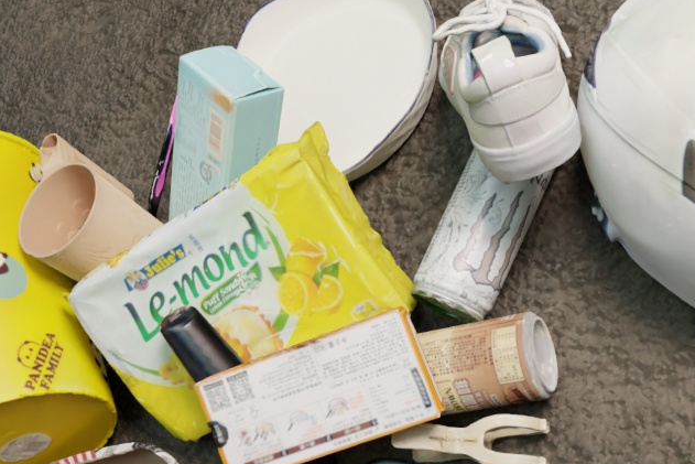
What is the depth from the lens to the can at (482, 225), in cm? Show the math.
Opposite edges: (536, 178), (471, 321)
Actual size across the line of sight ~ 11.1 cm
Apparent size = sqrt((536 - 471)**2 + (321 - 178)**2) = 157 px
Focal length ~ 1010 px
Distance from the camera = focal length * actual size / apparent size = 1010 * 11.1 / 157 = 71.4 cm
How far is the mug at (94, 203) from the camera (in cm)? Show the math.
Opposite edges: (44, 137), (160, 226)
Actual size across the line of sight ~ 12.1 cm
Apparent size = sqrt((160 - 44)**2 + (226 - 137)**2) = 146 px
Distance from the camera = focal length * actual size / apparent size = 1010 * 12.1 / 146 = 83.7 cm
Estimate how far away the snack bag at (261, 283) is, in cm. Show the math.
Opposite edges: (113, 368), (364, 211)
Actual size across the line of sight ~ 22.4 cm
Apparent size = sqrt((364 - 113)**2 + (368 - 211)**2) = 296 px
Distance from the camera = focal length * actual size / apparent size = 1010 * 22.4 / 296 = 76.4 cm
